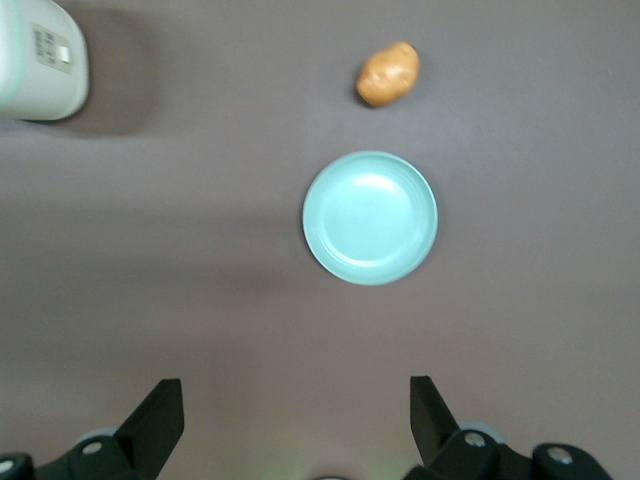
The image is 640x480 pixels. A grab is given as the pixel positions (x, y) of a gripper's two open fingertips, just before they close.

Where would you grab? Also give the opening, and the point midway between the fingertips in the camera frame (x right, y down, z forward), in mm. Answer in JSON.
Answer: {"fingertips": [[374, 48], [399, 106]], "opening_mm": 86, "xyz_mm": [87, -227, 536]}

